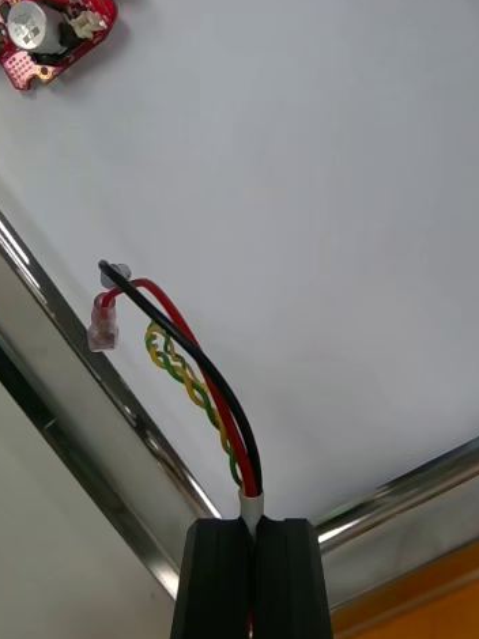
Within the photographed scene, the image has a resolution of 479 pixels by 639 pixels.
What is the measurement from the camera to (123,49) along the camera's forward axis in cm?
18.8

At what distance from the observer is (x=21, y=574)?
0.896ft

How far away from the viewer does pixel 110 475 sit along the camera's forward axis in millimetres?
210

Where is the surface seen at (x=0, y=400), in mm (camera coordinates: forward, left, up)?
(245, 106, -36)

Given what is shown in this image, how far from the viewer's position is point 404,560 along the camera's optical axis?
204 mm

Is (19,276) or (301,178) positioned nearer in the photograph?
(301,178)

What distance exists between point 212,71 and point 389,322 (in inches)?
4.45

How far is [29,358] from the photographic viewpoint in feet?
0.678

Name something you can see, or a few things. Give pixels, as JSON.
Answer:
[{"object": "cable", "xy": [191, 375]}]

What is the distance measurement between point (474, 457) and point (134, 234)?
0.519 ft

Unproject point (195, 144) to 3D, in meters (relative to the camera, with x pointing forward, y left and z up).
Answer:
(0.194, 0.016, 0.065)

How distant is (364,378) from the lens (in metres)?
0.211

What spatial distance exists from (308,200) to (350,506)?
12.7 cm

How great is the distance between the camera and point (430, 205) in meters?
0.188

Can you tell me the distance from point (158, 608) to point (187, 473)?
3.09 inches

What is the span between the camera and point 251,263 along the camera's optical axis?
0.204m

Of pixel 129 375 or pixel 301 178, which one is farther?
pixel 129 375

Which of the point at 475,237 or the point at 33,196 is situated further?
the point at 33,196
